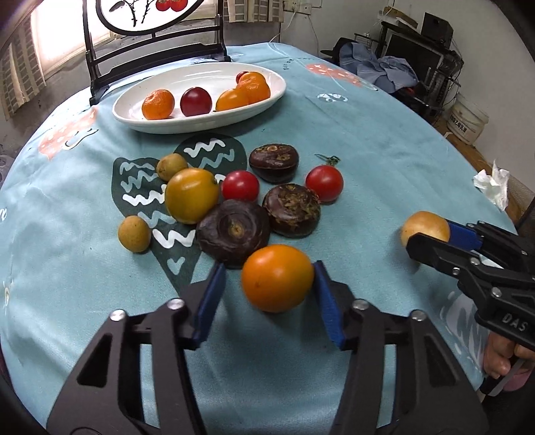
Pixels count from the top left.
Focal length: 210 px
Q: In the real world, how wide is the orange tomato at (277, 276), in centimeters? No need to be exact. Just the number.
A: 4
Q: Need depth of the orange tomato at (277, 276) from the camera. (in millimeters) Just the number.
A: 96
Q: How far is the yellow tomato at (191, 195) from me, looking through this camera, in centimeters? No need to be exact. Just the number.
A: 12
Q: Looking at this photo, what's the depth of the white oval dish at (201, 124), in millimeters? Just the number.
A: 183
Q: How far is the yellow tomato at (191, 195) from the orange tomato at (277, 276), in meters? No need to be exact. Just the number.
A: 0.07
